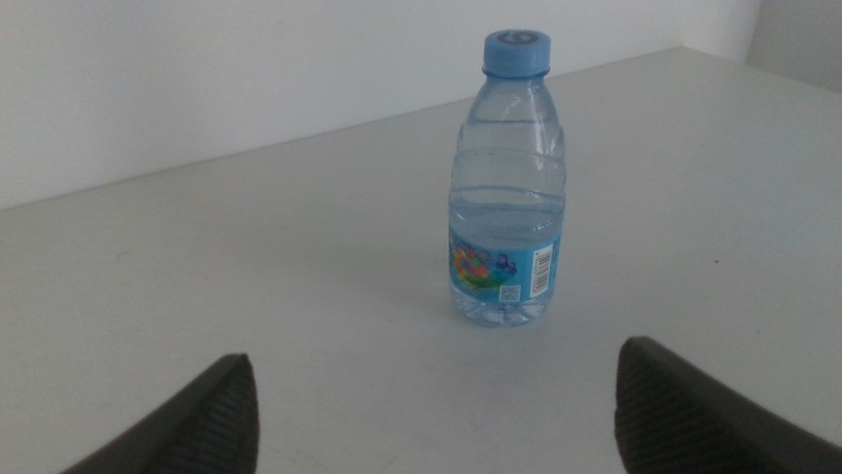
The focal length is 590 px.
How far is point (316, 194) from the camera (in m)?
0.499
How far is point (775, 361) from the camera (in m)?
0.330
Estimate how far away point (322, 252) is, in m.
0.428
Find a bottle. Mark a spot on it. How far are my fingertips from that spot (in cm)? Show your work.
Where the fingertips would meet: at (446, 383), depth: about 11.9 cm
Bottle: at (507, 178), depth: about 31.1 cm
Ahead = object depth - fingertip depth = 31.1 - 11.9 = 19.2 cm
Right of the fingertips: about 3.8 cm
Down from the fingertips: about -6.1 cm
Total distance = sqrt(ahead^2 + right^2 + down^2) = sqrt(19.2^2 + 3.8^2 + (-6.1)^2) = 20.5 cm
